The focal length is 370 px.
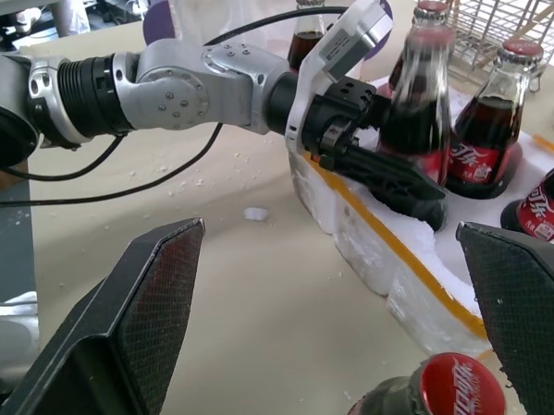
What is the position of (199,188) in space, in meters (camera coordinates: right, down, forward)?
(-0.090, -0.023, 0.426)

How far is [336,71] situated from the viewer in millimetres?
235

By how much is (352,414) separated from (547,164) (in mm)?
253

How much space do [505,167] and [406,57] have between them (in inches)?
5.27

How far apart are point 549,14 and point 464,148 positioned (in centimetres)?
37.5

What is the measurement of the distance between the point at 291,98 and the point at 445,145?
118 millimetres

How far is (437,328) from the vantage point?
0.801ft

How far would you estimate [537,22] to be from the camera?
493 millimetres

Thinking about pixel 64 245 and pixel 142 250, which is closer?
pixel 142 250

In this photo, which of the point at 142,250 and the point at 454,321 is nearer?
the point at 142,250

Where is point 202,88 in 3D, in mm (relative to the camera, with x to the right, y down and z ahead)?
(-52, -83, 255)

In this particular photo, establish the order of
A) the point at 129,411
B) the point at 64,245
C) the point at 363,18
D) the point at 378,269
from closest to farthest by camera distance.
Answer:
1. the point at 129,411
2. the point at 363,18
3. the point at 378,269
4. the point at 64,245

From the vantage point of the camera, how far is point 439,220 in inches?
10.95

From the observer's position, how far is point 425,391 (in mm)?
119

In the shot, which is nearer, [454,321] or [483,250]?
[483,250]

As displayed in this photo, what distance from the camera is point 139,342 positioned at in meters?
0.062

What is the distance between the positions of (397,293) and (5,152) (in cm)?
30.2

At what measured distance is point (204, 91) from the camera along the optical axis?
257 millimetres

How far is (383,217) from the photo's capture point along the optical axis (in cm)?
25.8

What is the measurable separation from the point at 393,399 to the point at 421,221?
0.508ft

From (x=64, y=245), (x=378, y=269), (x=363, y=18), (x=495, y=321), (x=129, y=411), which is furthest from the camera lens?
(x=64, y=245)

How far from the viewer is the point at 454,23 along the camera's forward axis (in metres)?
0.588

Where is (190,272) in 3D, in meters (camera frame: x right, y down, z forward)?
(-0.021, 0.016, 0.089)
